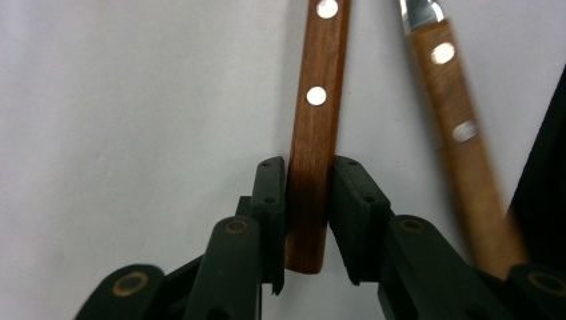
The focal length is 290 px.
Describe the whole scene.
A dark gripper reaches in from the bottom of the photo, its two fingers on either side of a reddish-brown wooden handle with shiny round rivets. A second, lighter brown riveted handle lies to the right, partly blurred, with a bit of metal showing at its top. Both are over a plain pale grey surface, and a black area shows at the right edge.
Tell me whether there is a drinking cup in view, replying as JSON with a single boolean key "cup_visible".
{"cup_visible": false}
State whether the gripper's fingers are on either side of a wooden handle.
Yes, they are.
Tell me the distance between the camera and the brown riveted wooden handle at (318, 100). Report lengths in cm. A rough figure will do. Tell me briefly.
I'd say 9cm.
